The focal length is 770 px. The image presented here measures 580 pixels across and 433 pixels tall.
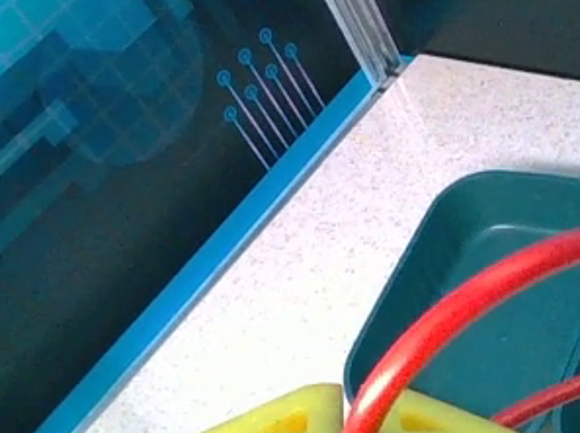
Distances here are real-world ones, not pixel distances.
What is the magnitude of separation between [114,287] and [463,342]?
0.389m

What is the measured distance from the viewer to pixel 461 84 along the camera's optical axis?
0.857 metres

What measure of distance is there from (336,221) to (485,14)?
10.83 inches

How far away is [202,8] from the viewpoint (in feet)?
2.661

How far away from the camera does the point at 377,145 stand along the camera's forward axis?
2.804 feet

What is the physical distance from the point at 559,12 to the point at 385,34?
271mm

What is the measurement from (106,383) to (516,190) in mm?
455

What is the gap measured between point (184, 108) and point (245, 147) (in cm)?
10.0

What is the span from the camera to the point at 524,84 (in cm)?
80.8

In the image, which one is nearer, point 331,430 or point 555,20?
point 331,430

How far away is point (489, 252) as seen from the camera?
26.64 inches

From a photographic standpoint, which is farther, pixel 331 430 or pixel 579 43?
pixel 579 43

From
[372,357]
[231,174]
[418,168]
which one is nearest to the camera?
[372,357]

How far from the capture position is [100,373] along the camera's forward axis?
83.4 centimetres

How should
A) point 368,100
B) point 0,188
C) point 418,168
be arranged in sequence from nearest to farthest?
point 0,188 → point 418,168 → point 368,100

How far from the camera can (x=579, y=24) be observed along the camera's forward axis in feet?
2.356

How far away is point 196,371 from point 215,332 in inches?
1.69

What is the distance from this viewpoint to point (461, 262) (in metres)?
0.680

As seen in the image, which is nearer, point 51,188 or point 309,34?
point 51,188

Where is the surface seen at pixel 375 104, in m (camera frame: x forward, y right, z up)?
(0.909, 0.104, 0.135)

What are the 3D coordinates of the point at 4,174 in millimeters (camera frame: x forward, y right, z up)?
(725, -262, 40)

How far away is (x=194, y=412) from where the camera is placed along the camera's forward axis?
72.9cm

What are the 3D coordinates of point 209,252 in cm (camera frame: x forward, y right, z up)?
(88.3, -8.9, -3.9)
